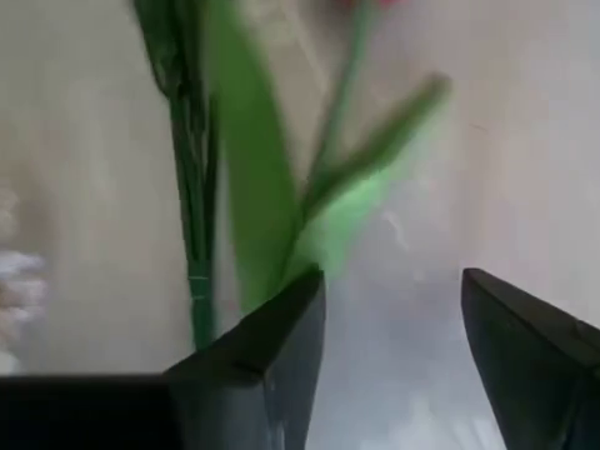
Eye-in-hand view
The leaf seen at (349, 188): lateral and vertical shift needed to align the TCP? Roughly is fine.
10 mm to the left, 22 mm up.
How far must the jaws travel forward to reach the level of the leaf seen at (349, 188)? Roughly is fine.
21 mm.
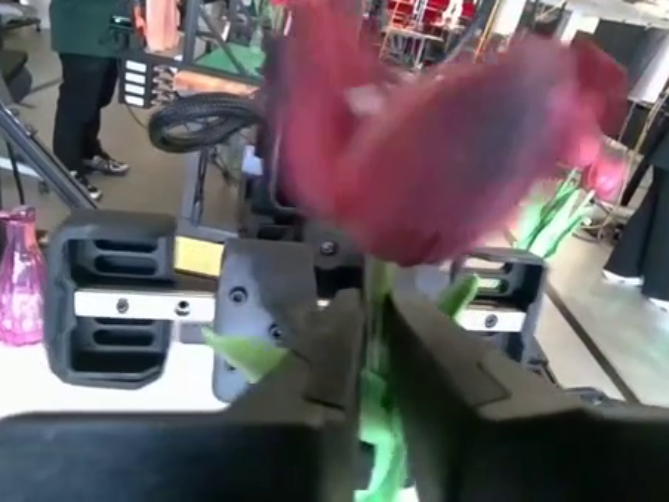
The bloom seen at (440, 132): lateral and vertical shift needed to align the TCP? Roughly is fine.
11 mm to the right, 42 mm up.
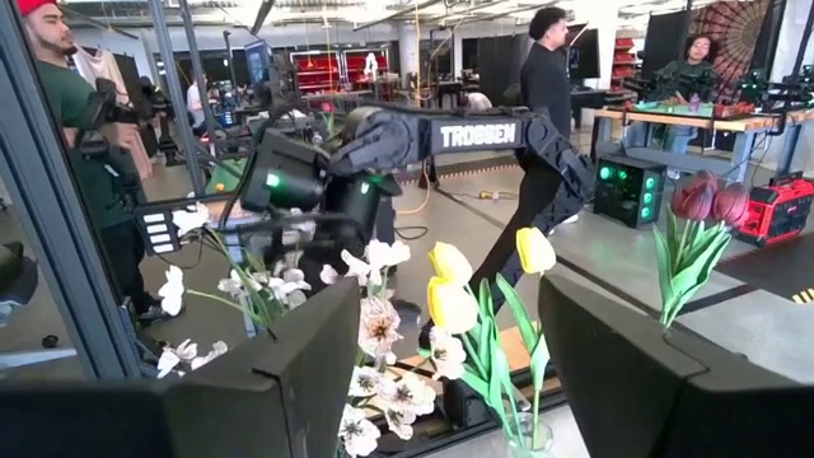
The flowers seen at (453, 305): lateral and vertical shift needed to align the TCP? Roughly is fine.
25 mm to the right, 108 mm down.
